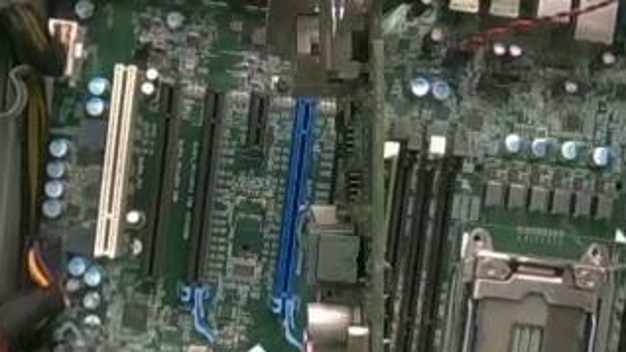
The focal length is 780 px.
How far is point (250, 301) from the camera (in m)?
0.36
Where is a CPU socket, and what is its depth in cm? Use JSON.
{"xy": [524, 349], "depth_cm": 36.0}
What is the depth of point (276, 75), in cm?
35.5
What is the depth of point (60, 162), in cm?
34.9
